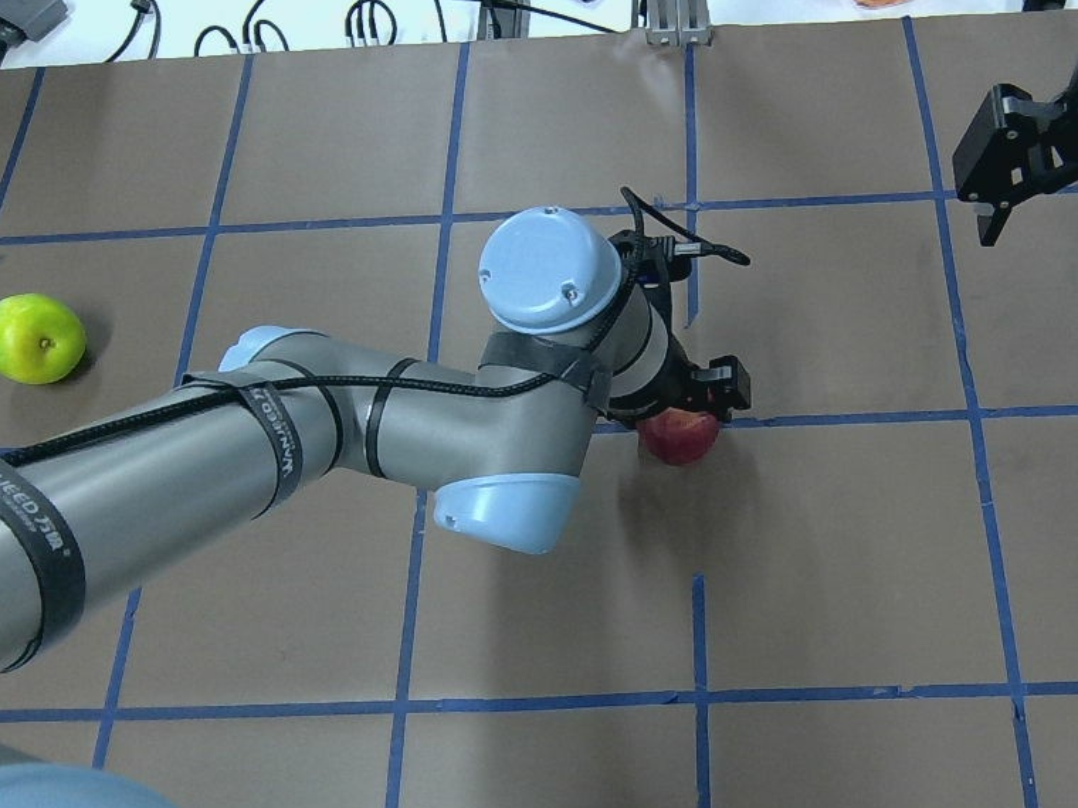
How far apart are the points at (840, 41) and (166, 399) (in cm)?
82.1
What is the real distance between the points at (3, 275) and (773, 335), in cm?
77.1
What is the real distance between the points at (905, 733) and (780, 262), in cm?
44.3
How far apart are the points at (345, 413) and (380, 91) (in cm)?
62.9
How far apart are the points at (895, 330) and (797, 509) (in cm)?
19.8
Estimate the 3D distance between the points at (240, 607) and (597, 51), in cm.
67.6
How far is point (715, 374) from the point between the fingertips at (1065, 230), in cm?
27.5
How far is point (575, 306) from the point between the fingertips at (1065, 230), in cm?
28.1
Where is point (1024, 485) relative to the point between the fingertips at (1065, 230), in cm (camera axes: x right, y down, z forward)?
7.6, 15.8, 28.1
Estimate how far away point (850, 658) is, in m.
0.79
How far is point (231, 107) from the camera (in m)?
1.07
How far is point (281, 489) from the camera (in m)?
0.53
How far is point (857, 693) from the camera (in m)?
0.78
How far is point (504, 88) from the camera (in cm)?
105.7
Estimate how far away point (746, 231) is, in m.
0.96
